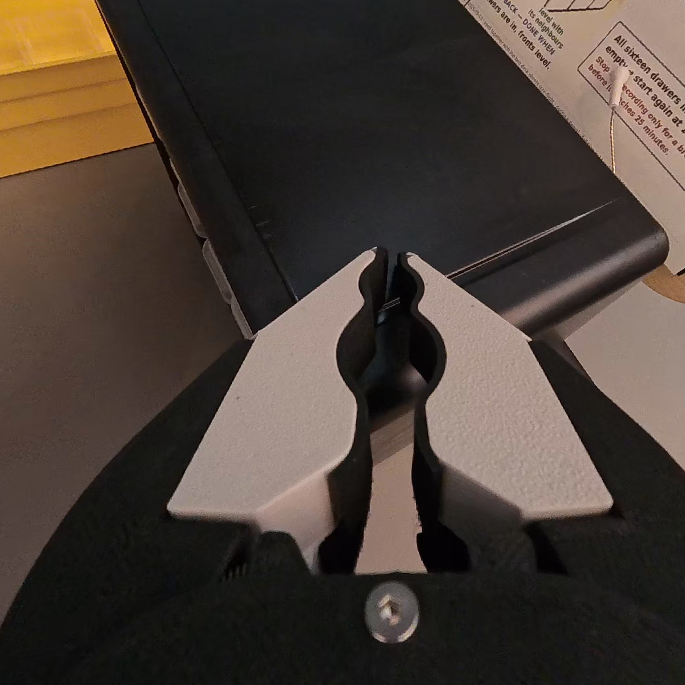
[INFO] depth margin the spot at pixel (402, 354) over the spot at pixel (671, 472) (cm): 7.8
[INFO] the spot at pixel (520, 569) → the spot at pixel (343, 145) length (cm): 15.7
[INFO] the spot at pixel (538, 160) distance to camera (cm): 17.7
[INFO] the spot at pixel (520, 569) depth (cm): 5.8
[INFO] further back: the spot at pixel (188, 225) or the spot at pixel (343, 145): spot at pixel (188, 225)
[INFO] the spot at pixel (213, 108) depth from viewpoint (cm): 17.6
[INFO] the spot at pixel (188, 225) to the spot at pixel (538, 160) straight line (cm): 31.3
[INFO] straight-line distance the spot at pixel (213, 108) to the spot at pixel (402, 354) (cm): 12.0
